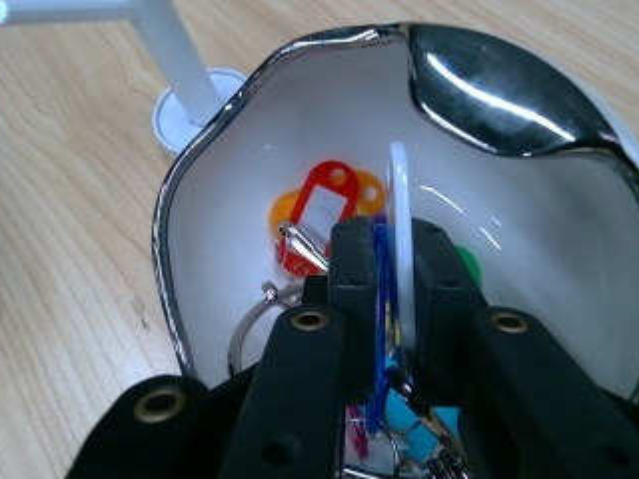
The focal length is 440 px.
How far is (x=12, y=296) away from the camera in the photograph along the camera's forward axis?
8.85 inches

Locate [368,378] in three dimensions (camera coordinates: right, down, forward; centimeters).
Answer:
(0.9, 2.5, 7.9)

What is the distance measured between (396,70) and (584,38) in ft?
0.589

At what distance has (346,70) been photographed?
0.402 ft

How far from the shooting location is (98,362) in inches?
8.01

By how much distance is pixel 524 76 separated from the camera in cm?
8.5

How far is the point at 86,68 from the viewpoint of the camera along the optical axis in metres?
0.282

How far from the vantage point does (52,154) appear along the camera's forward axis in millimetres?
258

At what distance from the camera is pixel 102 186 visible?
242 mm

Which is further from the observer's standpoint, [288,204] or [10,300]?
[10,300]

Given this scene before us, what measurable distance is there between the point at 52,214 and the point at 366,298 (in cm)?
22.3

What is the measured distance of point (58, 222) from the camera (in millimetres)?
238

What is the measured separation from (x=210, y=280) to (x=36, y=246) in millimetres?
147

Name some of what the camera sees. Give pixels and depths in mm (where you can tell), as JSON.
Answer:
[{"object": "blue tag", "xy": [380, 300]}, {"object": "metal key ring", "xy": [244, 328]}, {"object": "white tag", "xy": [400, 200]}, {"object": "red tag", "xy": [326, 200], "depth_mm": 156}, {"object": "chrome-rimmed white bowl", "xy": [528, 110], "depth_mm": 82}]

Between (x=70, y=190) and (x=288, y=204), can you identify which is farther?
(x=70, y=190)

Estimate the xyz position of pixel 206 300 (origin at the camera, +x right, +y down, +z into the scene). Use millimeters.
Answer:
(-34, 19, 136)

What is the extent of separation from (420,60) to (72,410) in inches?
7.95
